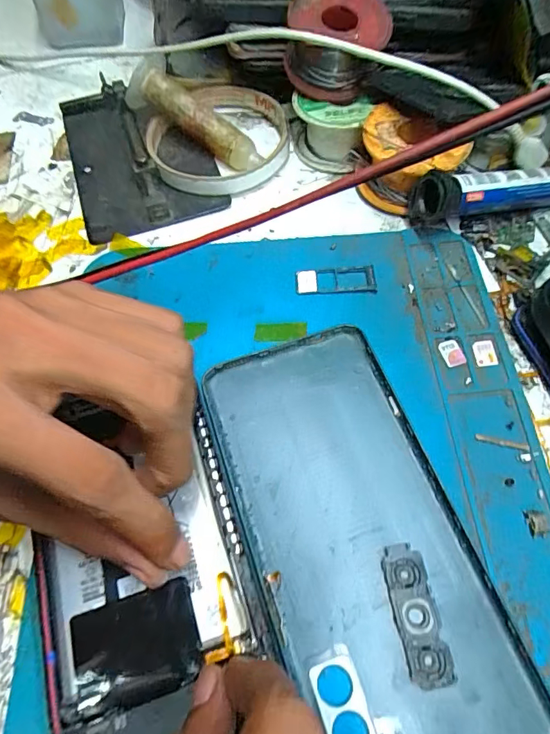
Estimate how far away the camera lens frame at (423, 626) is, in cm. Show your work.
Edge pixels: (396, 544), (437, 689)
True size ≈ 5.1 cm
Size in pixels = √((437 − 396)² + (689 − 544)²) = 151 px
Focal length ≈ 450 px
Depth = focal length × true size ÷ size in pixels = 450 × 5.1 ÷ 151 = 15.2 cm
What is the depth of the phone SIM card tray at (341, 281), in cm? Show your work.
Edge pixels: (295, 282), (375, 279)
True size ≈ 3.9 cm
Size in pixels = √((375 − 295)² + (282 − 279)²) = 80 px
Depth = focal length × true size ÷ size in pixels = 450 × 3.9 ÷ 80 = 21.9 cm
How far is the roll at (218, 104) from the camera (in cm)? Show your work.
Edge pixels: (144, 141), (289, 141)
True size ≈ 8.5 cm
Size in pixels = 289 − 144 = 145 px
Depth = focal length × true size ÷ size in pixels = 450 × 8.5 ÷ 145 = 26.4 cm
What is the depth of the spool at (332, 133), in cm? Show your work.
Edge pixels: (331, 103), (331, 173)
True size ≈ 3.9 cm
Size in pixels = 173 − 103 = 70 px
Depth = focal length × true size ÷ size in pixels = 450 × 3.9 ÷ 70 = 25.1 cm
